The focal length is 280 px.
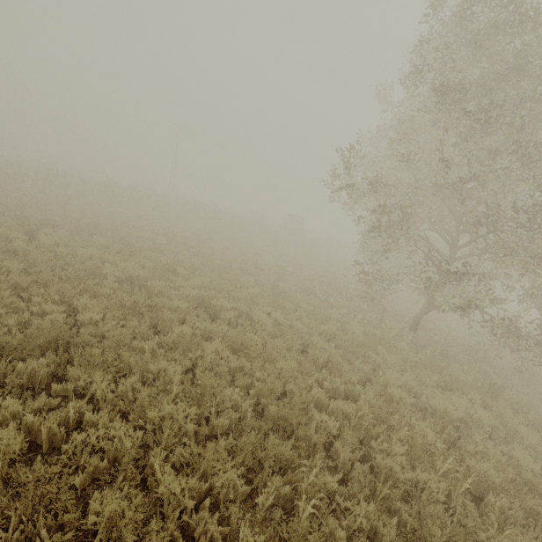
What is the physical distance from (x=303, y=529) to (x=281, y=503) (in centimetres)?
58

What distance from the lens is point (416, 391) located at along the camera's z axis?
7489 mm

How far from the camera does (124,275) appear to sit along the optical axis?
351 inches

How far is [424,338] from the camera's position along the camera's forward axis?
34.0 ft

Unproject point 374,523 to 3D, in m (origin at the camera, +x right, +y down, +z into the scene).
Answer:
(1.34, 3.29, 3.66)

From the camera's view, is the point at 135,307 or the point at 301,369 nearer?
the point at 301,369

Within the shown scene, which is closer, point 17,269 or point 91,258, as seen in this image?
point 17,269

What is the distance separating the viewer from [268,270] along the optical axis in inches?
612

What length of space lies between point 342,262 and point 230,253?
1313 centimetres

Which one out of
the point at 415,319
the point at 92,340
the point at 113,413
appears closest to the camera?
the point at 113,413

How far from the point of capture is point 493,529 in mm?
3741

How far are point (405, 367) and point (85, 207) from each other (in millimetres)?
20526

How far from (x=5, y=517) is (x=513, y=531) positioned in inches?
232

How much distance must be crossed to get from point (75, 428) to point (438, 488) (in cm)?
554

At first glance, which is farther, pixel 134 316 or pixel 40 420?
pixel 134 316

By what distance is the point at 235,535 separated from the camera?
10.9ft

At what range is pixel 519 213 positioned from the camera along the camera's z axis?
7.69m

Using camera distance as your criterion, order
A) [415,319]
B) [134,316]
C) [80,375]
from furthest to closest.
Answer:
[415,319] > [134,316] > [80,375]

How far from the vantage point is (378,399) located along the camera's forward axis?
6.25m

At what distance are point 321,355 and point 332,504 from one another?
11.2ft

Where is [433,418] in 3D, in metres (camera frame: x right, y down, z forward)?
(3.71, 3.37, 6.42)

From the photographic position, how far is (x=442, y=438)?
5.39 m

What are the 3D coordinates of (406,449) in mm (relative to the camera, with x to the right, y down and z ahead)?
(2400, 3147, 4964)
